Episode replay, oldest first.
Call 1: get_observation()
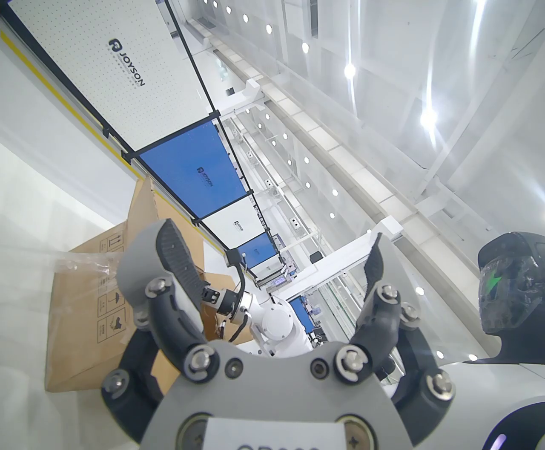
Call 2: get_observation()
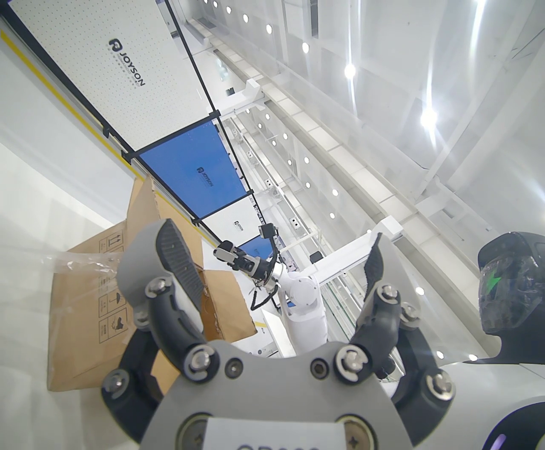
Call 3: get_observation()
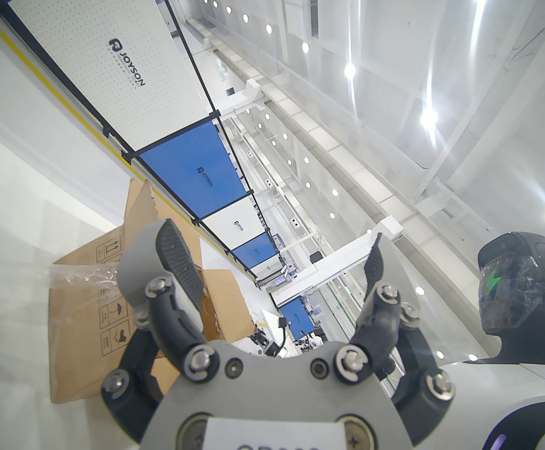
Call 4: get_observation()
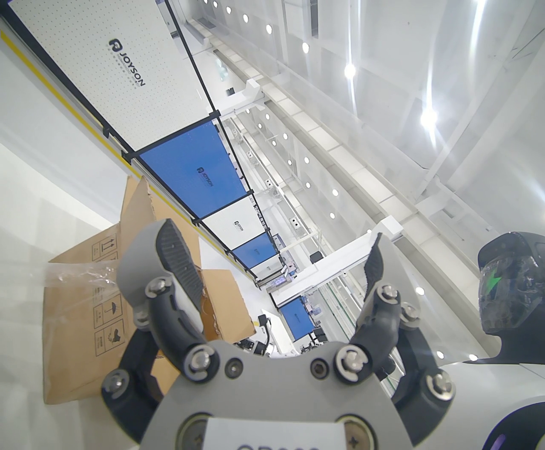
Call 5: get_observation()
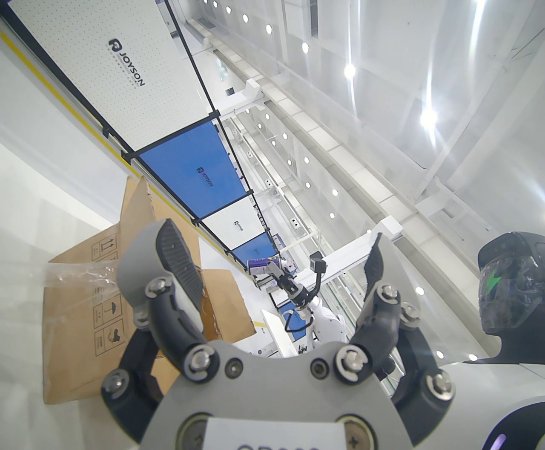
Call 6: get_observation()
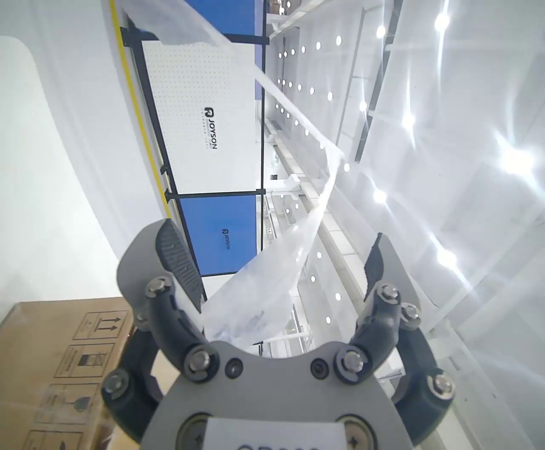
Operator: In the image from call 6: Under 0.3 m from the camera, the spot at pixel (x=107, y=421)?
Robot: yes
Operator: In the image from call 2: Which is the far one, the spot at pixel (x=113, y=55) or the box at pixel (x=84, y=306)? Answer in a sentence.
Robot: Of the spot at pixel (x=113, y=55) and the box at pixel (x=84, y=306), the more remote from the camera is the spot at pixel (x=113, y=55).
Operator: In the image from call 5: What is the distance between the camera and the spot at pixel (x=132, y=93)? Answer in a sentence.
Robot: From the lens, the spot at pixel (x=132, y=93) is about 1.9 m away.
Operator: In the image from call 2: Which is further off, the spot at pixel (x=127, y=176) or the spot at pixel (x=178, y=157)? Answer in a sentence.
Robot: From the camera's viewpoint, the farther of the spot at pixel (x=127, y=176) and the spot at pixel (x=178, y=157) is the spot at pixel (x=178, y=157).
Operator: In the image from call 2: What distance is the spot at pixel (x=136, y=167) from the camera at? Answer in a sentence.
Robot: The estimated depth of the spot at pixel (x=136, y=167) from the camera is 2.4 m.
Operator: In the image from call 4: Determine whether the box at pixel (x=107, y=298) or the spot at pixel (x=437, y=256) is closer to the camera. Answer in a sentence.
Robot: Of the box at pixel (x=107, y=298) and the spot at pixel (x=437, y=256), the one in front from the camera's view is the box at pixel (x=107, y=298).
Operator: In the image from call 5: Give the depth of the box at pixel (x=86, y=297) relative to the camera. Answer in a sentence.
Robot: The picture puts the box at pixel (x=86, y=297) at a depth of 0.3 m.
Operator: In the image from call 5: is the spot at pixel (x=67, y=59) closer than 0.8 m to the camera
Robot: no
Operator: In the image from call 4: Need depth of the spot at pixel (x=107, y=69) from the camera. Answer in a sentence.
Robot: The z-distance from the camera to the spot at pixel (x=107, y=69) is 1.6 m.
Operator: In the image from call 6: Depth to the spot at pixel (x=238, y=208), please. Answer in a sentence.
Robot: The distance from the camera to the spot at pixel (x=238, y=208) is 2.7 m.
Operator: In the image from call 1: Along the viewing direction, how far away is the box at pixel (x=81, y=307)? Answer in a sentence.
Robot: The box at pixel (x=81, y=307) appears at a camera distance of 0.3 m.
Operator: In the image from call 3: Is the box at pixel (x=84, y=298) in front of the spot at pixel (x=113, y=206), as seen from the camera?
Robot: yes
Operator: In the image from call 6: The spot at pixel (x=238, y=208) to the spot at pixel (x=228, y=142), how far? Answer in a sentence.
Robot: The estimated distance from the spot at pixel (x=228, y=142) to the spot at pixel (x=238, y=208) is 0.9 m.
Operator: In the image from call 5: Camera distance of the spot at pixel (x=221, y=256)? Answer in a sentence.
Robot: The spot at pixel (x=221, y=256) has a depth from the camera of 4.3 m.
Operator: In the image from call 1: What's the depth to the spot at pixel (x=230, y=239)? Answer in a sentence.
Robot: The range from the camera to the spot at pixel (x=230, y=239) is 4.5 m.
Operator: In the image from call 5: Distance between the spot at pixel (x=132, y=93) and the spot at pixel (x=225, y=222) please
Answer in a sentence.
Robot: Measured point to point, the spot at pixel (x=132, y=93) and the spot at pixel (x=225, y=222) are 2.5 m apart.
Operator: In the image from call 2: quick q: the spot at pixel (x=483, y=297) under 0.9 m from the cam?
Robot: yes
